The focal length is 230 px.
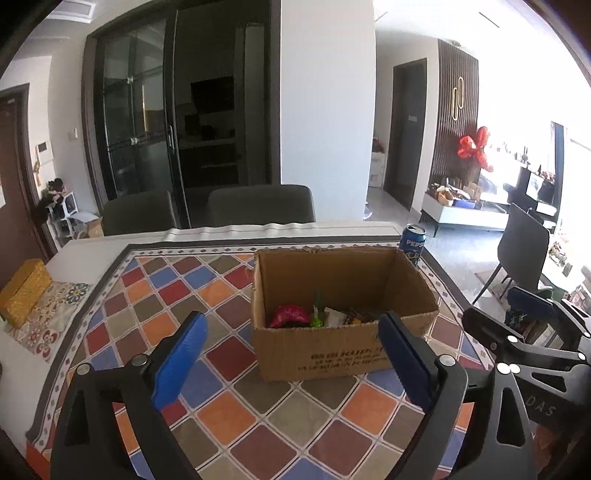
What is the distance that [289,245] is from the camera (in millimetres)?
643

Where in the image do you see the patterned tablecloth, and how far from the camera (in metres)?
(236, 410), 0.267 metres

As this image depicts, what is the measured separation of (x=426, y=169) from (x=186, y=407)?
2.914 m

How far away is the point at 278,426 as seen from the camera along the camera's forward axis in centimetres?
24.9

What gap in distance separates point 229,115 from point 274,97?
203.2 centimetres

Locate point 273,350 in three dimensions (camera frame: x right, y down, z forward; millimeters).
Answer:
(-22, 116, 248)

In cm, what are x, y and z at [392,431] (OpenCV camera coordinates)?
(14.4, 26.1, 22.6)

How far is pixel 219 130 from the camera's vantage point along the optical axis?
2836 mm

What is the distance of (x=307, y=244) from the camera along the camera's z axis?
65.2cm

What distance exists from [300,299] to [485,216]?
293.5cm

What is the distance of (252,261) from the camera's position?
1.904 feet

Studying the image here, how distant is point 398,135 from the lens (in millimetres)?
2932

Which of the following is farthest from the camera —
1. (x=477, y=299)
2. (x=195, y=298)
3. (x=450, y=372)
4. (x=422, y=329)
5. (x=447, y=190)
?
(x=447, y=190)

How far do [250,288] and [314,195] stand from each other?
44.64 inches

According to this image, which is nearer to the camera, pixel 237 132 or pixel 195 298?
pixel 195 298

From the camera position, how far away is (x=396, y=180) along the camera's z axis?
3244mm

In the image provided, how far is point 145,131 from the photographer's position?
1.238 metres

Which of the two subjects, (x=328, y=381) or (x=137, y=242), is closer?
(x=328, y=381)
